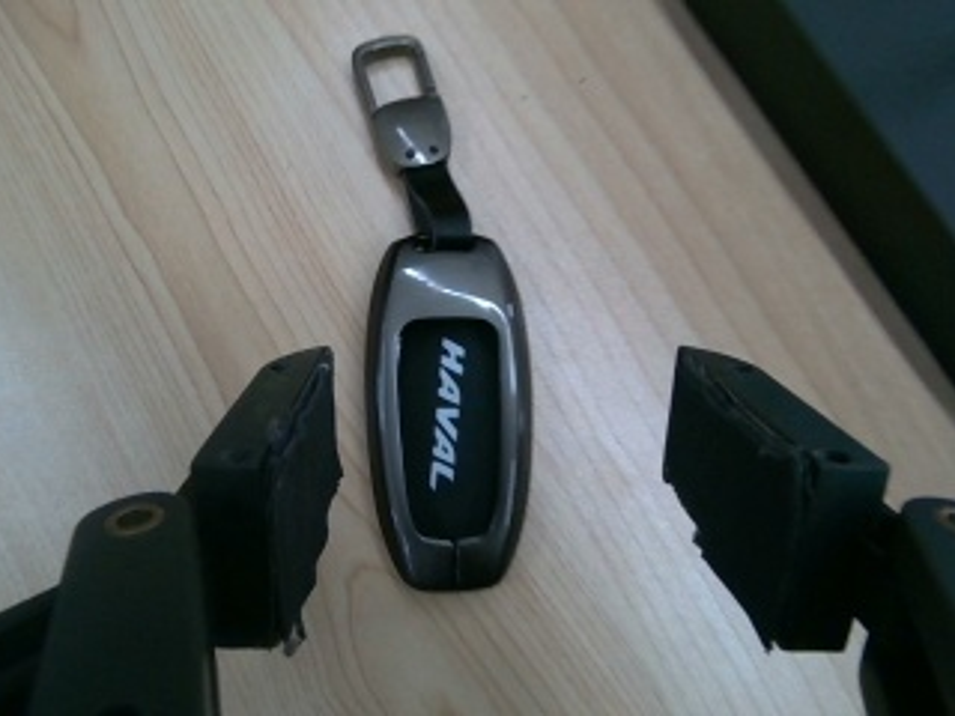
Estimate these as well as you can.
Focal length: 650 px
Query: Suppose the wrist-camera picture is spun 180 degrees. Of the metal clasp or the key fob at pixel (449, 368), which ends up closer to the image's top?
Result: the key fob
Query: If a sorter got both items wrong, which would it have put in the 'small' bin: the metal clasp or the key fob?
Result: the key fob
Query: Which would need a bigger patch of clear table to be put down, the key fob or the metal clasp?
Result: the key fob
